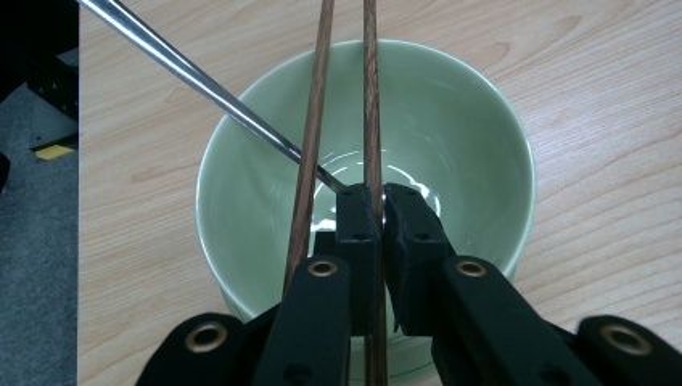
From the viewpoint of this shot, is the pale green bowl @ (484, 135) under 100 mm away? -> no
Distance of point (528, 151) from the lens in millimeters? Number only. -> 117
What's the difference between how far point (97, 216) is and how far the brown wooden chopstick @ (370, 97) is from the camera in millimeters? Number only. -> 98
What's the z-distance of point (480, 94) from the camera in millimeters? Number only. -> 134
